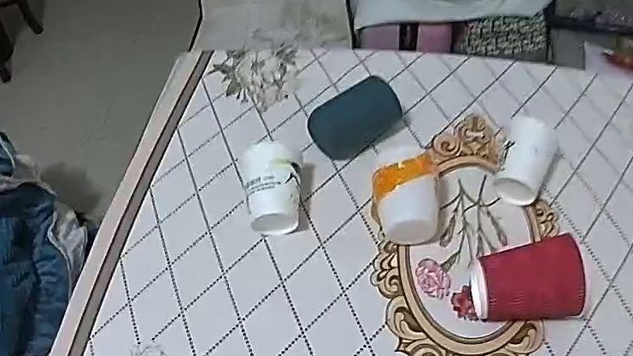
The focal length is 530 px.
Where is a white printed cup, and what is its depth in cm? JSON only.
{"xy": [272, 188], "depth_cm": 58.7}
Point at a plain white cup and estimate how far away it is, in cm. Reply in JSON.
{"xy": [528, 160], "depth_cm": 53.3}
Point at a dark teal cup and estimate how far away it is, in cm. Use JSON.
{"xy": [357, 117], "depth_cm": 60.9}
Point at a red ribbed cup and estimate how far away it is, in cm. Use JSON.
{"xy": [532, 277], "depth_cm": 45.5}
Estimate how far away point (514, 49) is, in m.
1.12
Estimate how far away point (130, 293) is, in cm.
57.9
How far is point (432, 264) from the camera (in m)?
0.54
